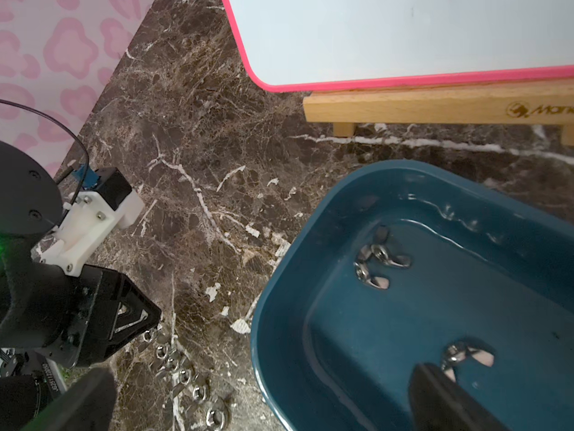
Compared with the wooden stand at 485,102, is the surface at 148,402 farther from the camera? yes
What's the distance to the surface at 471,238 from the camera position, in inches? 8.6 inches
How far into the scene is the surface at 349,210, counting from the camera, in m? 0.227 metres
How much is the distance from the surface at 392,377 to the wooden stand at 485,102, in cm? 17.4 centimetres
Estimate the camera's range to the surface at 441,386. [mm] 86 millimetres
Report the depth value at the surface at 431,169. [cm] 18.5 centimetres
